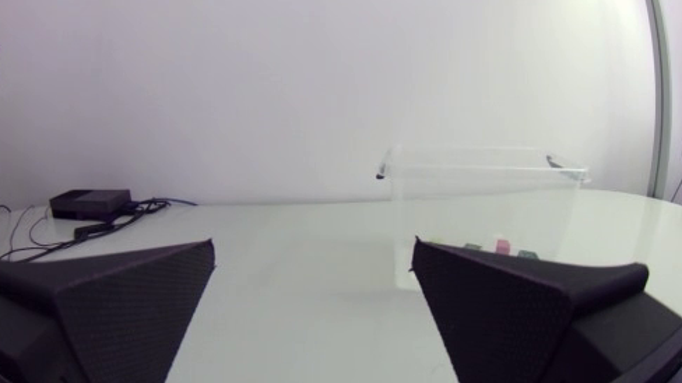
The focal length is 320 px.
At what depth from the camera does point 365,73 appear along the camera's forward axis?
29.00 inches

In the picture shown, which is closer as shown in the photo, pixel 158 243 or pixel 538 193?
pixel 538 193

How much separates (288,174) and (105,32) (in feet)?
2.215

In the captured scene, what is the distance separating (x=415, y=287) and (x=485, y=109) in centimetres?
58.8

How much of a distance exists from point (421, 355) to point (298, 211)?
0.508 meters

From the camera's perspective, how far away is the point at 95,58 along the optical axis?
0.639 meters

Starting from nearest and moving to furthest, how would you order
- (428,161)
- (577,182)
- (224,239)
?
(577,182) → (428,161) → (224,239)

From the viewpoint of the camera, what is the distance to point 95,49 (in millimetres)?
631

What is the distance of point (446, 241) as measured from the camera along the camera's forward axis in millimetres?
389

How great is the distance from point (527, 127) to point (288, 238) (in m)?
0.744

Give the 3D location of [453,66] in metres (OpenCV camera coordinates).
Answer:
(0.301, -0.320, 0.748)

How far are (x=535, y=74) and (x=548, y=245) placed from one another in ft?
2.143

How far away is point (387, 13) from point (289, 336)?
72.9 cm

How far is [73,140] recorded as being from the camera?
0.699 meters

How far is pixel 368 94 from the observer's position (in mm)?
752

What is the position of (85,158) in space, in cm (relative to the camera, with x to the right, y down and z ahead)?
(-75.9, -8.3, 72.0)

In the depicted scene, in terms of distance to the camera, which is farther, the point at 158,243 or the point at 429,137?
the point at 429,137

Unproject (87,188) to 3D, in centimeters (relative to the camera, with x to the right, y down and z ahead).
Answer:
(-77.5, 0.6, 74.8)

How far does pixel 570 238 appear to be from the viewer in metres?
0.523

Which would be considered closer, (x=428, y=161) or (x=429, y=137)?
(x=428, y=161)

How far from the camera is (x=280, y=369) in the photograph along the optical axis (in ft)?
0.922

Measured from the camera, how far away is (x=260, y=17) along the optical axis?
0.671 metres

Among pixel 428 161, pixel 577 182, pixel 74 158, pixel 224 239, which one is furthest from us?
pixel 74 158
